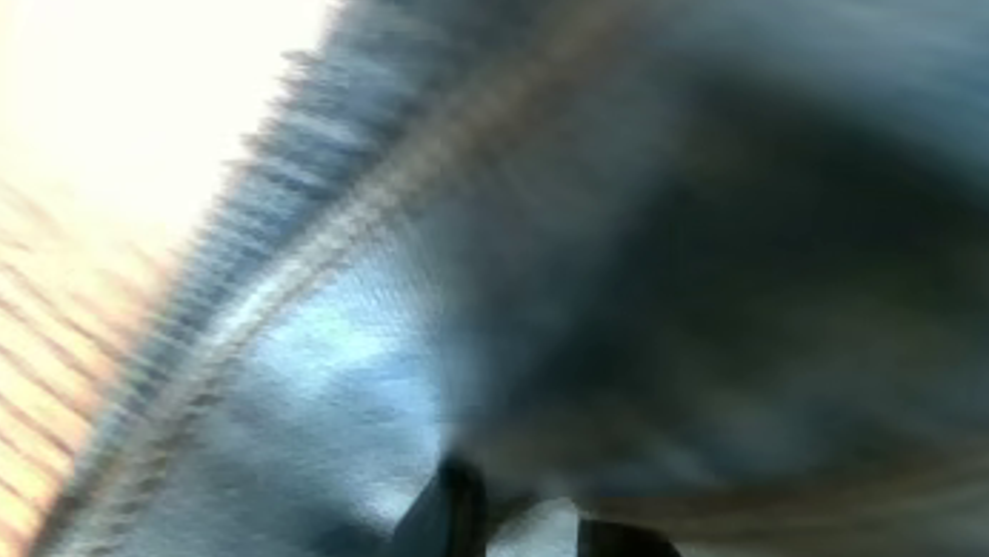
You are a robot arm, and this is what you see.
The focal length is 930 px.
(1) distance left right from fingers to the grey garment at (x=878, y=247)? (in inches)
Solution: 1.2 in right
(2) Self-check: in my camera frame, up or down to aim at the grey garment at (x=878, y=247)?
Solution: up
